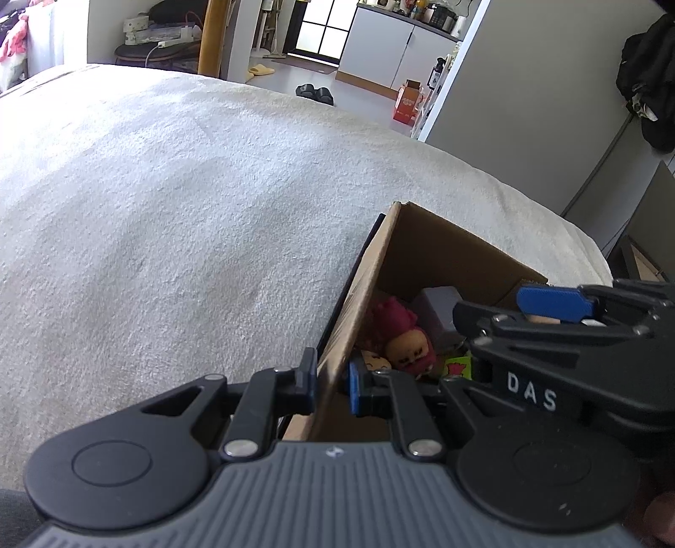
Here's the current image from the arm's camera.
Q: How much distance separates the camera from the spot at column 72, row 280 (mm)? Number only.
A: 210
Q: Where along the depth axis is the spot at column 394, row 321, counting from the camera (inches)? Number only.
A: 8.6
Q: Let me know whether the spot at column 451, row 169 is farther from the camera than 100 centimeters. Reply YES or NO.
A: NO
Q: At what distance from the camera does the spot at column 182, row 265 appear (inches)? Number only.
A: 9.9
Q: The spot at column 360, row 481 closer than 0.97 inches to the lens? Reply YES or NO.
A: NO
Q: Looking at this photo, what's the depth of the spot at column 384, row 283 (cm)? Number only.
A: 27.3
